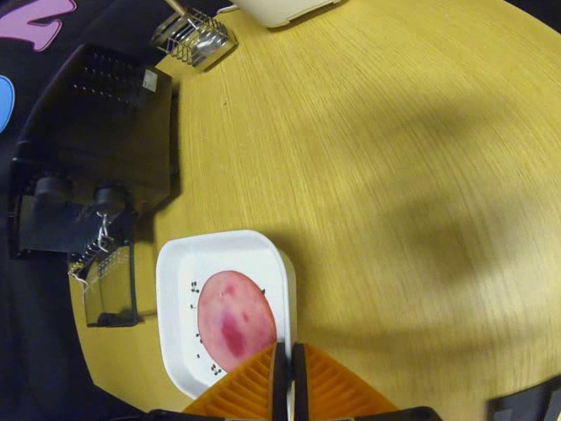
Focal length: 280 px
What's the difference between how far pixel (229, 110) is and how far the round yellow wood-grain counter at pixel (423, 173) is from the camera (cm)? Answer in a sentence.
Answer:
The depth of pixel (229, 110) minus the depth of the round yellow wood-grain counter at pixel (423, 173) comes out to 12.8 centimeters.
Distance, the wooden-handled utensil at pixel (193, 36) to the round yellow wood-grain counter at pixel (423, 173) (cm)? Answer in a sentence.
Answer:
The distance of the wooden-handled utensil at pixel (193, 36) from the round yellow wood-grain counter at pixel (423, 173) is about 37.8 centimeters.
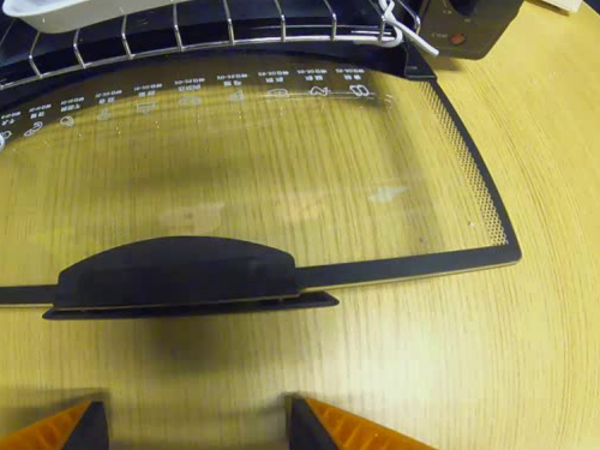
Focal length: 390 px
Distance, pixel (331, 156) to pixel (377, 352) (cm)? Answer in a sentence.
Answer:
The distance of pixel (331, 156) from pixel (377, 352) is about 11.4 centimeters.
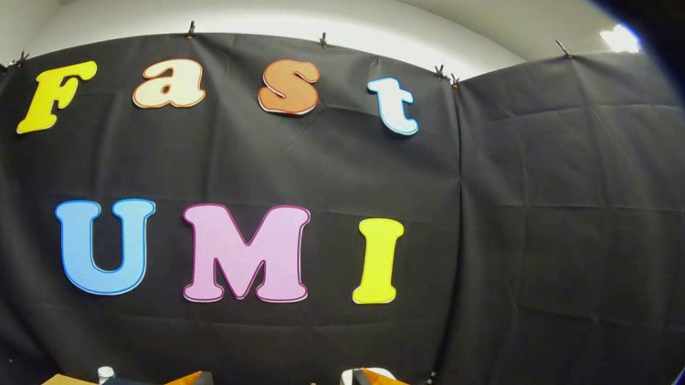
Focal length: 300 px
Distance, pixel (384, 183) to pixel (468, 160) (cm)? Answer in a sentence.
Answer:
The distance of pixel (384, 183) from pixel (468, 160) is about 39.3 centimeters.
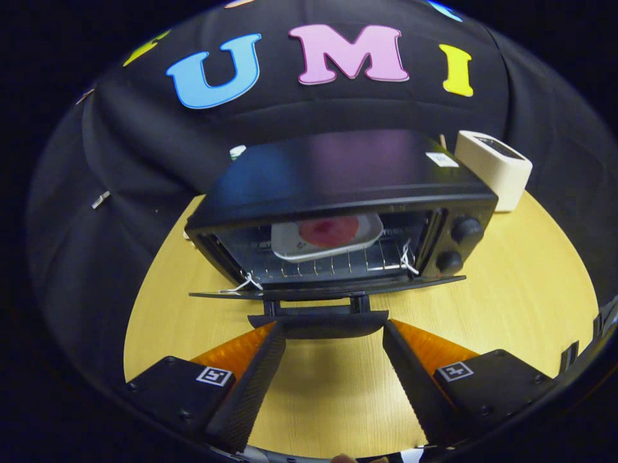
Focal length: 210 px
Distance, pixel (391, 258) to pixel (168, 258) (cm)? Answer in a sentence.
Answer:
The distance of pixel (391, 258) from pixel (168, 258) is about 53.2 centimeters.
